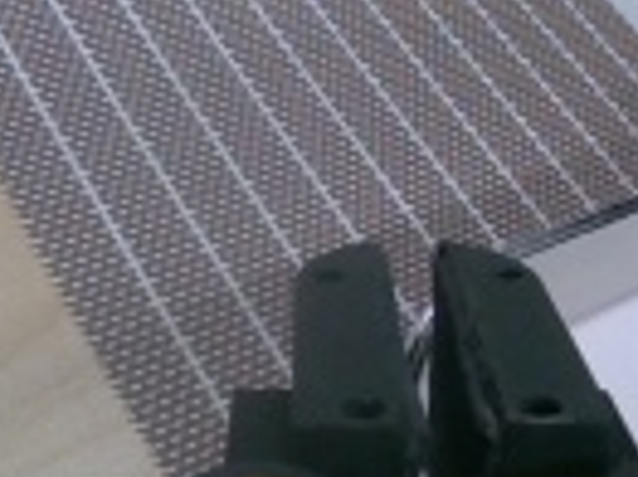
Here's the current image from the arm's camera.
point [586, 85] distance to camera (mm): 230
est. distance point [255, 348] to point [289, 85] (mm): 59
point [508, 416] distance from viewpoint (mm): 77
